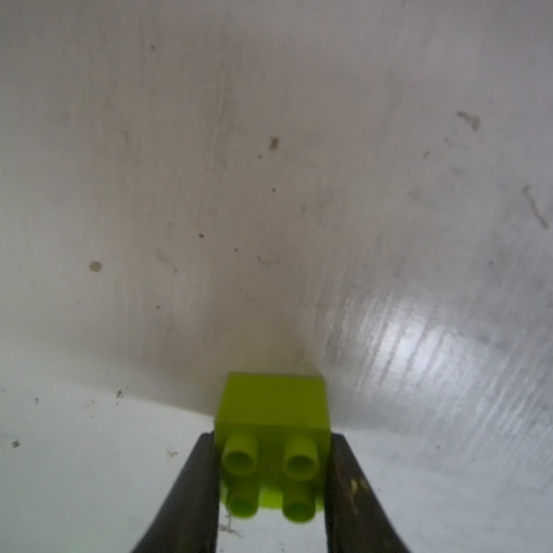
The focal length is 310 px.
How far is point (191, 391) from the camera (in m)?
0.104
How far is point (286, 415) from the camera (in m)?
0.086
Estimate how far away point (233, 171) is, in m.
0.080
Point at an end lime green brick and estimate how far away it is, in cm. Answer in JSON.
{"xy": [272, 419], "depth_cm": 8.5}
